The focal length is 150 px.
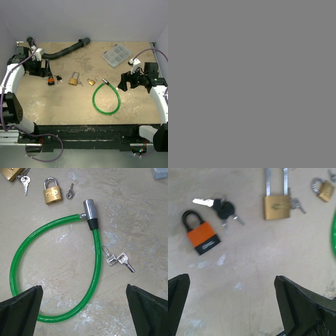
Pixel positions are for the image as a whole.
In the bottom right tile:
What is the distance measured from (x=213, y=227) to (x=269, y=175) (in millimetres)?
149

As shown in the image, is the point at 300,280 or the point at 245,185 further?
the point at 300,280

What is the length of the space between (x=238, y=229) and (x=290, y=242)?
5.09 inches

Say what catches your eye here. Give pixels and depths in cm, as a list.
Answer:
- long-shackle brass padlock (277,203): 29.8 cm
- orange padlock (202,237): 24.3 cm

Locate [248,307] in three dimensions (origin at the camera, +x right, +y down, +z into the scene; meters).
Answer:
(-0.009, 0.125, 0.338)

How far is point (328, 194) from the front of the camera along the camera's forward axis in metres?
0.352

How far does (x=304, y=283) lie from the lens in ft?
1.305

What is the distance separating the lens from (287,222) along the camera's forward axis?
1.102ft

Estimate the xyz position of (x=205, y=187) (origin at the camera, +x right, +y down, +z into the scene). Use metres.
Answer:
(-0.079, -0.111, 0.251)

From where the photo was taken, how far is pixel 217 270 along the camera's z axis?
290 mm

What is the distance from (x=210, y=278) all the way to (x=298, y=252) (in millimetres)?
211

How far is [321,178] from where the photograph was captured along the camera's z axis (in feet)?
1.147

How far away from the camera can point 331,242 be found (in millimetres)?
405

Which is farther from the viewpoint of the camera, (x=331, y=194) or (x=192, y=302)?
(x=331, y=194)

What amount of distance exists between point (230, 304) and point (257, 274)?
8.6 cm

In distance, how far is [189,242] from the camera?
25.7cm

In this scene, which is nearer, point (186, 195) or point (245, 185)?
point (186, 195)

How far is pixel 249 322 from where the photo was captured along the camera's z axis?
13.74 inches
